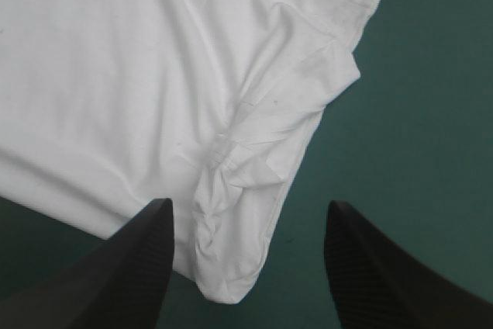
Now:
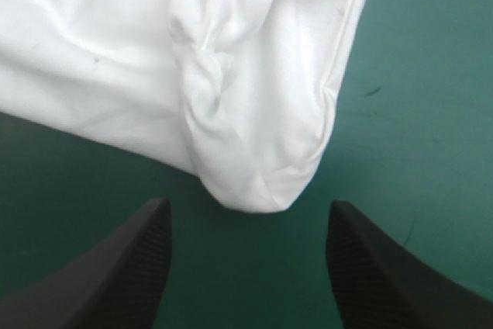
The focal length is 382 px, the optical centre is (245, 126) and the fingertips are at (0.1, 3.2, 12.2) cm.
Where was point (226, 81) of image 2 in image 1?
[215, 230]
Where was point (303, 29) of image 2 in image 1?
[255, 205]
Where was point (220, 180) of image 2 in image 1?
[205, 281]
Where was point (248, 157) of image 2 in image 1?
[220, 271]
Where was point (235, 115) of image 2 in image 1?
[217, 248]
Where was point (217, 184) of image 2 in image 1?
[203, 283]
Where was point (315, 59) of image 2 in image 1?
[260, 221]
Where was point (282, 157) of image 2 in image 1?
[238, 273]
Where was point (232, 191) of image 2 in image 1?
[210, 288]
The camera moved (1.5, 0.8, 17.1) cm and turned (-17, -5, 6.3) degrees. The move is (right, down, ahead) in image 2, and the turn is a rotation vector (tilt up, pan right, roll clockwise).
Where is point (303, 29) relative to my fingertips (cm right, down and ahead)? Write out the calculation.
Match in image 1: (255, 205)
Lens distortion: small
Without the rotation = (255, 205) rotated by (17, 5, -6.3) degrees = (291, 87)
Parallax in y = 87 - 29 = 58 px
Pixels from centre = 87 - 126 = -39 px
Depth = (focal length * move down - pixels from centre * move ahead) / parallax = (382 * 0.8 - (-39) * 17.1) / 58 = (305.6 - (-666.9)) / 58 = 972.5 / 58 = 16.8 cm
Right of the camera = (x - centre x) * depth / focal length = (303 - 245) * 16.8 / 382 = 2.6 cm
Down from the camera = (y - centre y) * depth / focal length = (29 - 126) * 16.8 / 382 = -4.3 cm
From the fingertips = (right, down, depth) - fingertips = (2.6, -4.3, 16.8) - (0.1, 3.2, 12.2) = (2.5, -7.5, 4.6) cm
Between the fingers? no
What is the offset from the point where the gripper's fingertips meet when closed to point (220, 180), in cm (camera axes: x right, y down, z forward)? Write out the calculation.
Match in image 1: (205, 281)
Lens distortion: small
Without the rotation = (205, 281) rotated by (17, 5, -6.3) degrees = (250, 161)
Parallax in x = 250 - 220 = 30 px
Pixels from centre = 250 - 245 = 5 px
Depth = (focal length * move right - pixels from centre * move ahead) / parallax = (382 * 1.5 - 5 * 17.1) / 30 = (573 - 85.5) / 30 = 487.5 / 30 = 16.2 cm
Right of the camera = (x - centre x) * depth / focal length = (220 - 245) * 16.2 / 382 = -1.1 cm
Down from the camera = (y - centre y) * depth / focal length = (180 - 126) * 16.2 / 382 = 2.3 cm
From the fingertips = (right, down, depth) - fingertips = (-1.1, 2.3, 16.2) - (0.1, 3.2, 12.2) = (-1.2, -0.9, 4.0) cm
Between the fingers? no
